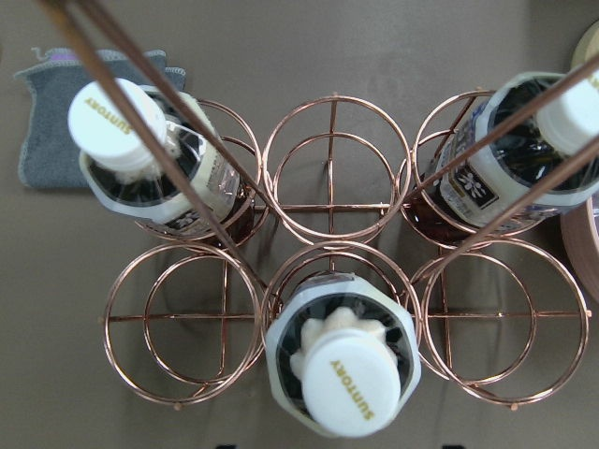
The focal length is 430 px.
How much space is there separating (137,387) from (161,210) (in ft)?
0.37

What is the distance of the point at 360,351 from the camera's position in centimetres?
13.5

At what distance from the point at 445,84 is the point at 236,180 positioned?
0.758ft

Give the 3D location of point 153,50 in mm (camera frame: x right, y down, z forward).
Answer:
(-134, -158, 395)

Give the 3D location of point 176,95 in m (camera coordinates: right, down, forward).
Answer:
(-0.030, -0.031, 0.105)

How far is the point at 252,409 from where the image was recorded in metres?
0.34

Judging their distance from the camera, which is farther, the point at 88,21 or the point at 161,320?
the point at 88,21

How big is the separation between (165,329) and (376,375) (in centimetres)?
25.7

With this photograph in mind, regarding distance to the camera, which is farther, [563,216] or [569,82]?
[563,216]

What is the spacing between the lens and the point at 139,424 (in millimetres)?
337

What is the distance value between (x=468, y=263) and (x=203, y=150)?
24.8cm

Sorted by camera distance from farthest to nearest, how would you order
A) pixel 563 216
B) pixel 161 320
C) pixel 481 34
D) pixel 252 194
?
1. pixel 481 34
2. pixel 161 320
3. pixel 563 216
4. pixel 252 194

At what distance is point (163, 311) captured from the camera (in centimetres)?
35.3

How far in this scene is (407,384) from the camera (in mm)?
168

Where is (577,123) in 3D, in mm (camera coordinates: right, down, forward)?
(98, -35, 153)

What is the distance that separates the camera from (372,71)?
0.39 m

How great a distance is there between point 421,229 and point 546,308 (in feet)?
0.39

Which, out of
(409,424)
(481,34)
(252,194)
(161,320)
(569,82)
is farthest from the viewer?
(481,34)

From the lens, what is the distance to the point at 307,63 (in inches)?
15.29

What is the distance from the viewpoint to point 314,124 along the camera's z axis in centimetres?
37.8

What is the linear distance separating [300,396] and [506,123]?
0.401 feet

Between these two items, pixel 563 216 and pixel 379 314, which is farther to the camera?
pixel 563 216

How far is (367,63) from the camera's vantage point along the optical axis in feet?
1.27
